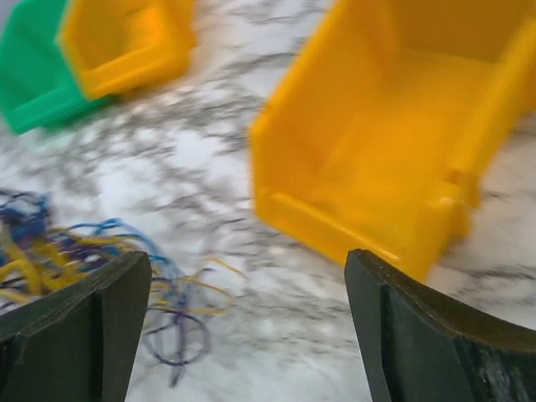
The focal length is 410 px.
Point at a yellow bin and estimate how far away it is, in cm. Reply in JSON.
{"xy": [127, 39], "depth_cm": 49.6}
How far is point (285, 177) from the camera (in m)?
0.264
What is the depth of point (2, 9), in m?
0.666
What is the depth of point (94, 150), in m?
0.449
